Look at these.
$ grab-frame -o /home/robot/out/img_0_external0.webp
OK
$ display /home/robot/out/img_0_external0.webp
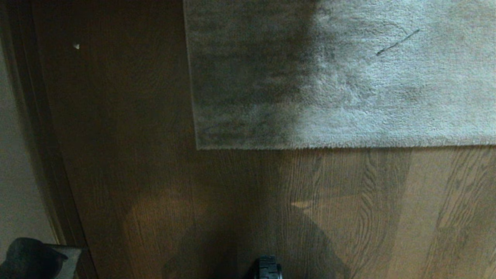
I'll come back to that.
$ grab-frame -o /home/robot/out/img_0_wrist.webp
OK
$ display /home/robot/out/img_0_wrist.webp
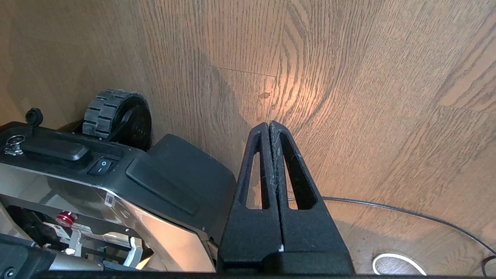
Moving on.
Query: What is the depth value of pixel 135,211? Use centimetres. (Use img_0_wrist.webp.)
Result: 33.4cm
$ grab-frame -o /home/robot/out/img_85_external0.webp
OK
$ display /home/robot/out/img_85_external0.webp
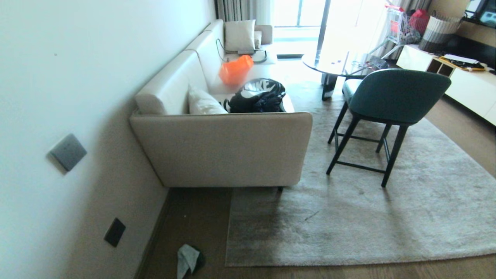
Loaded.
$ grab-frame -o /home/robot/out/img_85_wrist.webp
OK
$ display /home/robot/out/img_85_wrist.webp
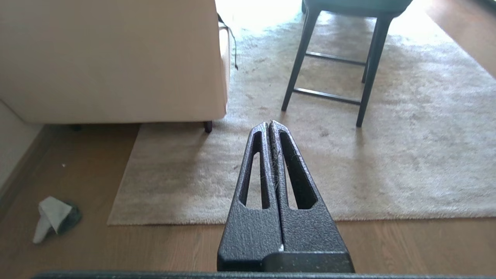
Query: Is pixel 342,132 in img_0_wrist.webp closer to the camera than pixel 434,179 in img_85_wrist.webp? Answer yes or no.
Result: yes
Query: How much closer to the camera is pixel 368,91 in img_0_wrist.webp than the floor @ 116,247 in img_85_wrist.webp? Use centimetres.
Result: 47.0cm
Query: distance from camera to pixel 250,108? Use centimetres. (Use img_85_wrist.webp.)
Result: 128.5cm
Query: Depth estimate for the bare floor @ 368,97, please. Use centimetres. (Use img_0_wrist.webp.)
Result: 40.3cm
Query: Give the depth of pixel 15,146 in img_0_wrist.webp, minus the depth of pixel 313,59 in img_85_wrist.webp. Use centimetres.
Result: -120.7cm
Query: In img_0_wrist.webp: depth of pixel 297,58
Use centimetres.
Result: 39.2cm
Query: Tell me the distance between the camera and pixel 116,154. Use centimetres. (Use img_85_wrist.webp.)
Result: 111.8cm
